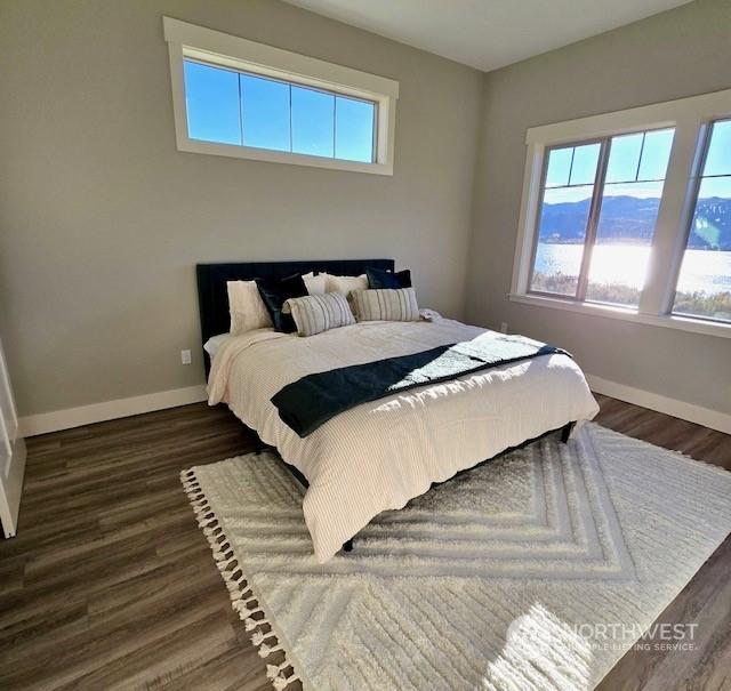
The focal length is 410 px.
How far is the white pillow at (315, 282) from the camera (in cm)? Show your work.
Edges: (301, 276), (328, 276)
Physical size ≈ 21.0 cm
Size in the image = 328 - 301 = 27 px
Distance from the camera = focal length · physical size / size in the image = 410 · 21.0 / 27 = 318.9 cm
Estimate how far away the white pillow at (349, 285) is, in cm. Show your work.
Edges: (325, 285), (368, 285)
Physical size ≈ 35.3 cm
Size in the image = 368 - 325 = 43 px
Distance from the camera = focal length · physical size / size in the image = 410 · 35.3 / 43 = 336.6 cm
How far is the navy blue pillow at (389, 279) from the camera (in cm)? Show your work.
Edges: (367, 279), (411, 279)
Physical size ≈ 38.2 cm
Size in the image = 411 - 367 = 44 px
Distance from the camera = focal length · physical size / size in the image = 410 · 38.2 / 44 = 356.0 cm
